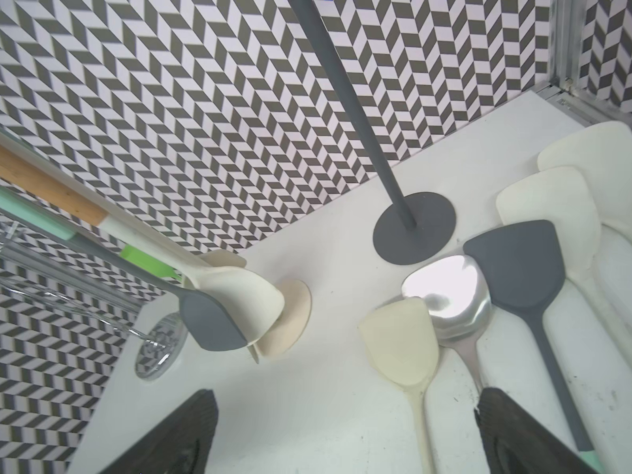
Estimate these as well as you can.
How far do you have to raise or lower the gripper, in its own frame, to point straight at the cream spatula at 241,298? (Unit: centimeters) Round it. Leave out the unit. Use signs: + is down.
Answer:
15
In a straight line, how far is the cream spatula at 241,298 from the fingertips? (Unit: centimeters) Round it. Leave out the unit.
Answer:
32
